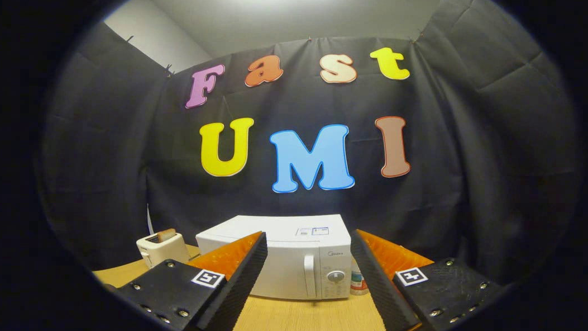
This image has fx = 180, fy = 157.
- hey which is further back, the surface at (279, 110) or the surface at (355, 29)
- The surface at (355, 29)
- Please tell me whether the surface at (291, 51) or the surface at (403, 78) is farther from the camera.
- The surface at (291, 51)
- Q: distance between the surface at (437, 234) and the surface at (355, 29)?
- 2.303 meters
- So how far is the surface at (324, 217) from the surface at (279, 110)?
- 0.574 meters
- Say how far the surface at (403, 78) is from the surface at (291, 51).
- 0.642 meters
- Looking at this photo, what's the depth of the surface at (437, 234)?
- 0.569 meters
